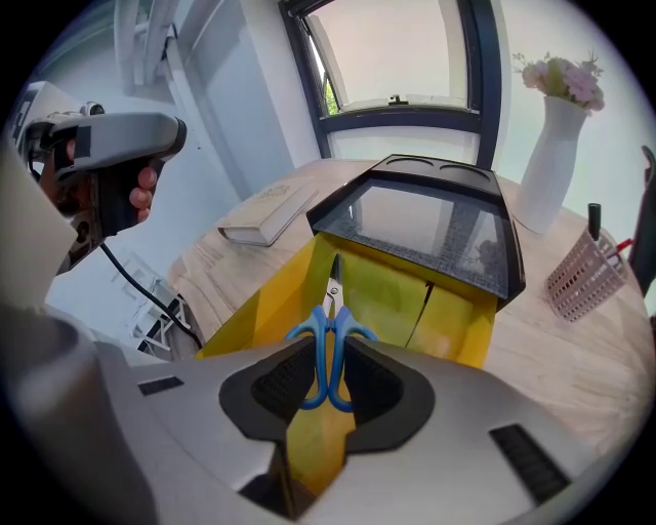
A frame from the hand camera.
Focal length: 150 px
Query: Distance of the scissors from the lens?
Result: 0.123 metres.
Query: From the camera, how far is the spot at (242,340)?
Result: 0.151 metres.
Query: Is there an open yellow container in this image? Reply YES or NO.
Result: YES.
